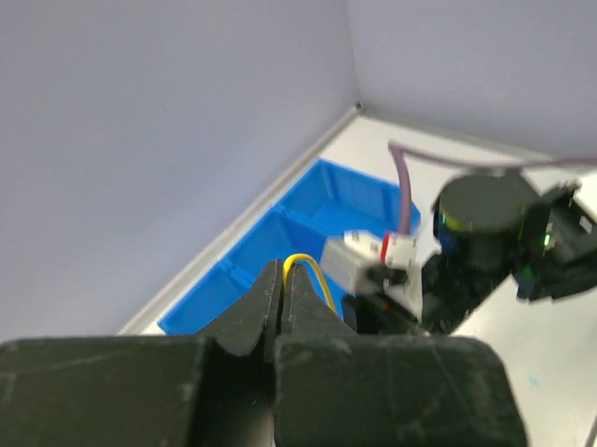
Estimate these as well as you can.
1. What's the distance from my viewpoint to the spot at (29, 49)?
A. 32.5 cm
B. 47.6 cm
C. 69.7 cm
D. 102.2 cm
B
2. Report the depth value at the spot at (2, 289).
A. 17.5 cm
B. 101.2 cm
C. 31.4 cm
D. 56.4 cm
D
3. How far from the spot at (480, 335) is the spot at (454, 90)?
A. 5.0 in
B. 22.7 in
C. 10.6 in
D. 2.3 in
B
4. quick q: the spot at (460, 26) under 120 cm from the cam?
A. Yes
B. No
A
